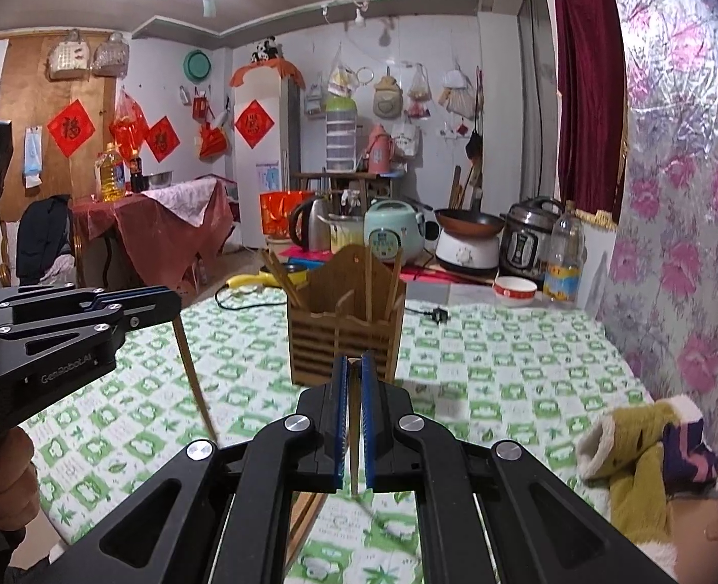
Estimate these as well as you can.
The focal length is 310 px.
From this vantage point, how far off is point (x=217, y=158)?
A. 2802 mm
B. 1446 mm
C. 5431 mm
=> A.
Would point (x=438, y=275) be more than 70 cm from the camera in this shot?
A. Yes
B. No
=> A.
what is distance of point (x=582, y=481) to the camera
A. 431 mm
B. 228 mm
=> B.
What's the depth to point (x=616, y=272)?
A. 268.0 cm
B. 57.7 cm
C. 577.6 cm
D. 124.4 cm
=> B.
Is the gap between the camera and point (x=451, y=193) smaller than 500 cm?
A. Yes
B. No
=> A.
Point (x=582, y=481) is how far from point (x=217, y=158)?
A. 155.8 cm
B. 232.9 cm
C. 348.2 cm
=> C.
